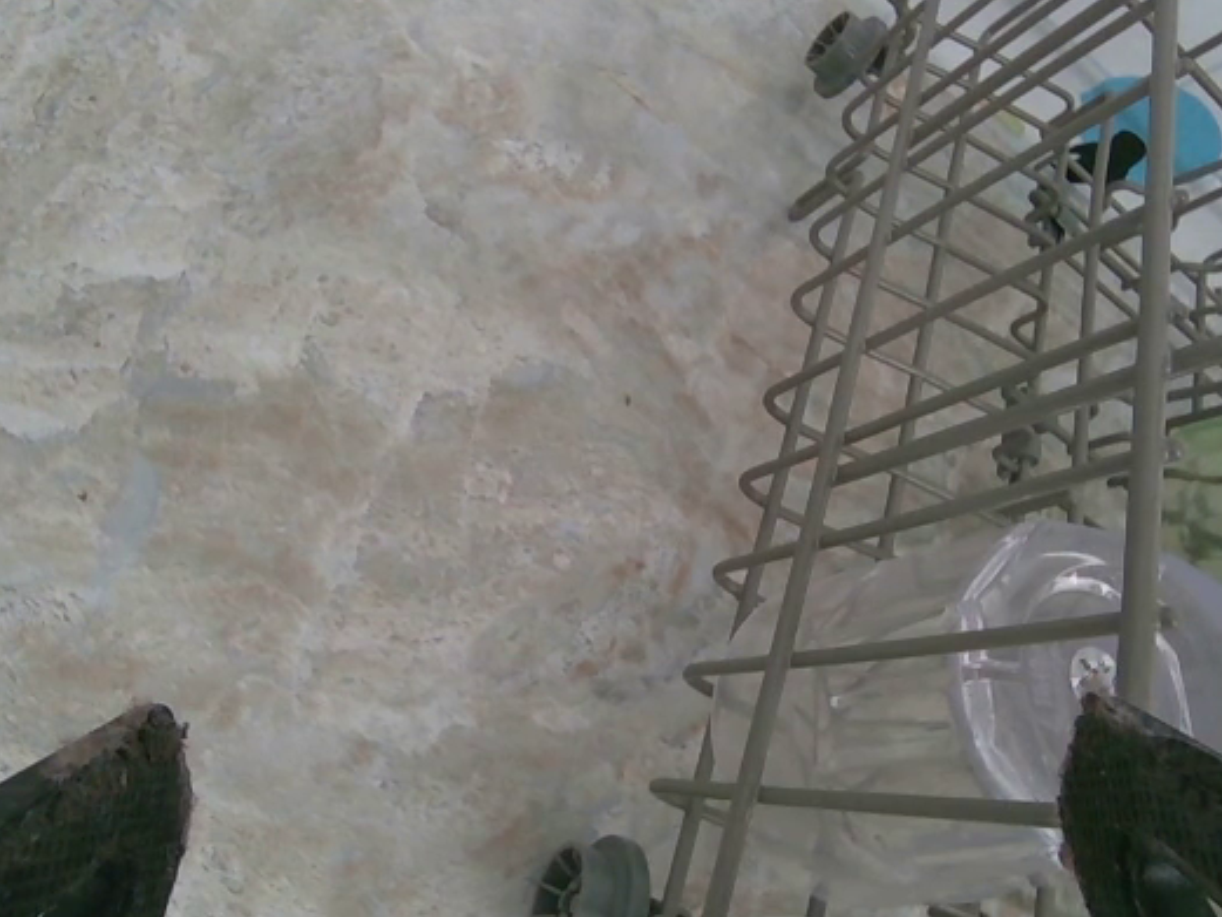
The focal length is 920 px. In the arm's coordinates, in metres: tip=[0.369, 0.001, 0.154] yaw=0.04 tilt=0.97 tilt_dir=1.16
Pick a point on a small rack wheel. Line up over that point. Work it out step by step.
Small rack wheel: at (587, 915)
Where the gripper would land: (290, 771)
Offset right in the image ≈ 0.065 m
Offset up in the image ≈ -0.032 m
Image right, in the arm's axes = (cos(yaw), sin(yaw)) = (cos(0.04), sin(0.04)) = (0.999, 0.040)
Image up, in the arm's axes = (-sin(yaw), cos(yaw)) = (-0.040, 0.999)
Move = offset right · image right + offset up · image up = 0.065 · (0.999, 0.040) + (-0.032) · (-0.040, 0.999) = (0.066, -0.029) m
Goal = tip + move = (0.369, 0.001) + (0.066, -0.029) = (0.435, -0.028) m
Length of the move = √(0.066² + (-0.029)²) = 0.072 m
Already lined up (within 0.02 m)? 0.072 ≥ 0.02, so no
